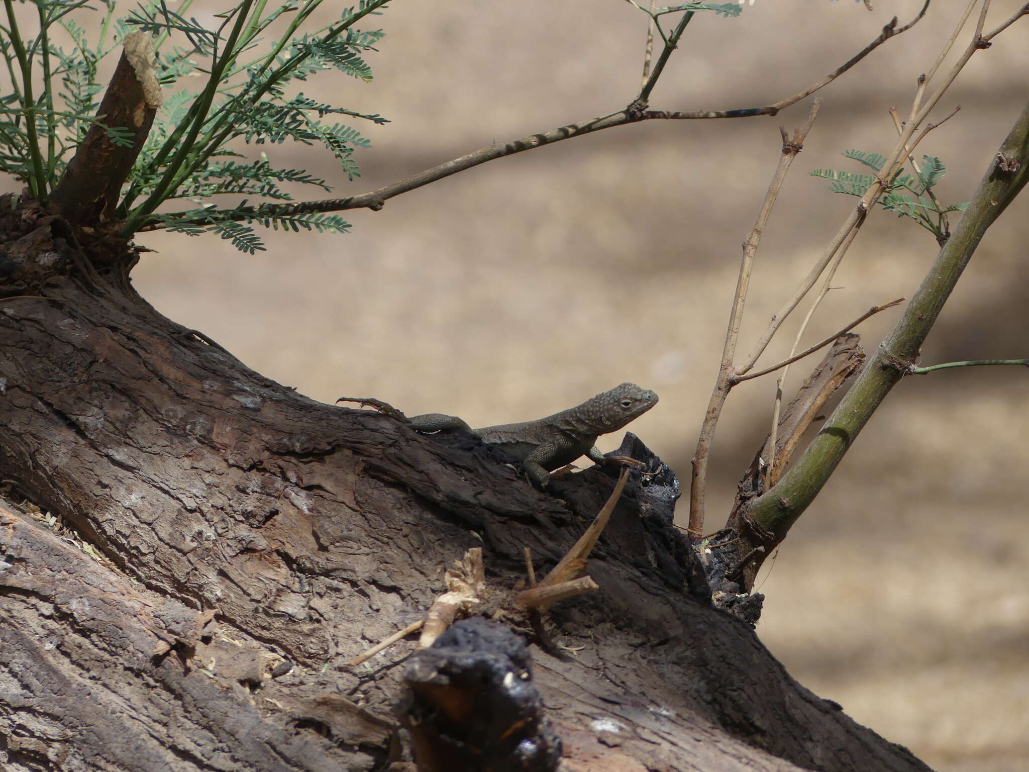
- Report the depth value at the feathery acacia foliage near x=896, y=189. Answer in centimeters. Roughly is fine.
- It's 42 cm away.
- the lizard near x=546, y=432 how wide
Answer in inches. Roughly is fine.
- Approximately 1 in.
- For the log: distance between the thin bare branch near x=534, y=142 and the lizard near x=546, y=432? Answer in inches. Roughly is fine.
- My estimate is 4 in.
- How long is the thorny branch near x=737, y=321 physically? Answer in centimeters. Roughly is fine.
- Looks like 17 cm.
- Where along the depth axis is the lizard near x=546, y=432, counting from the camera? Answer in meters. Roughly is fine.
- That's 0.42 m.
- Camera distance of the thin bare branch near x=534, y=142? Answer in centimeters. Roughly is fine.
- 39 cm from the camera.
